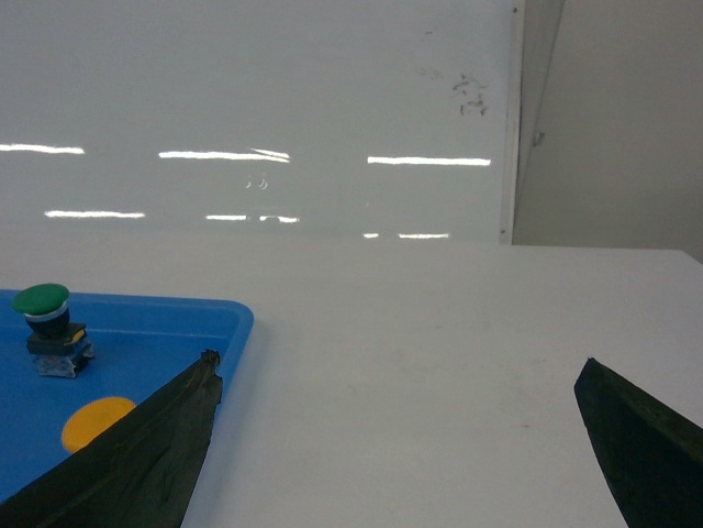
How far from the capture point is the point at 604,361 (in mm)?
434

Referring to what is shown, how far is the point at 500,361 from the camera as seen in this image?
0.43 m

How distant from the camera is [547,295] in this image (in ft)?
1.75

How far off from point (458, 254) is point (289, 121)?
0.30 meters

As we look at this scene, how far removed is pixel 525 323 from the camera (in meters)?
0.48

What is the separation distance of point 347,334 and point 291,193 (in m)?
0.28

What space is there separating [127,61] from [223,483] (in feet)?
1.91

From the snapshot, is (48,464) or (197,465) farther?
(48,464)

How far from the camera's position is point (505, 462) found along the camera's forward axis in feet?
1.09

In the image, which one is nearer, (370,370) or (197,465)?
(197,465)

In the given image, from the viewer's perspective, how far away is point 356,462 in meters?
0.33

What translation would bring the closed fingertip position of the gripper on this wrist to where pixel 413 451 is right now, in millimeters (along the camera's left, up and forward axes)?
(-31, -111, 236)

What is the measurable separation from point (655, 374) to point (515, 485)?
0.21 metres

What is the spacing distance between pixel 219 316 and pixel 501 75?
0.51 meters

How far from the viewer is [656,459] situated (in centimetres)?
7.8

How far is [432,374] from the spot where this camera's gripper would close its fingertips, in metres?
0.32

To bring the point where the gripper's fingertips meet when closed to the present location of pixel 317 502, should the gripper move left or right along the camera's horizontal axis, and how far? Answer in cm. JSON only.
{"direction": "left", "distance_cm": 3.8}

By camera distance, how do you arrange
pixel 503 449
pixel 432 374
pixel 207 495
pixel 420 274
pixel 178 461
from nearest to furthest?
pixel 178 461 → pixel 207 495 → pixel 503 449 → pixel 432 374 → pixel 420 274

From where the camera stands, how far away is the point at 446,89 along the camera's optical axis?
631 mm

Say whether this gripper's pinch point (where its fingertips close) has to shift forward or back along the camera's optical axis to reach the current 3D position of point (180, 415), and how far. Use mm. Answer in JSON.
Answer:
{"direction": "back", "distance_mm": 20}

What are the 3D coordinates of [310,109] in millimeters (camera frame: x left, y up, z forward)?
(71, 237, 628)

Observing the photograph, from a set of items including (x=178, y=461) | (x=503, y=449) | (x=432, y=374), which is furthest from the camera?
(x=432, y=374)

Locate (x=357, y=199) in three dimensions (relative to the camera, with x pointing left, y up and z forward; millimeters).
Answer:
(4, 111, 647)

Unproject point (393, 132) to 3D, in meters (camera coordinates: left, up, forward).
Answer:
(-0.048, 0.206, 0.636)

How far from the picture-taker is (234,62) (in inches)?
24.20

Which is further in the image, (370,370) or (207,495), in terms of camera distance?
(370,370)

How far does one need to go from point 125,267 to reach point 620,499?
0.58 metres
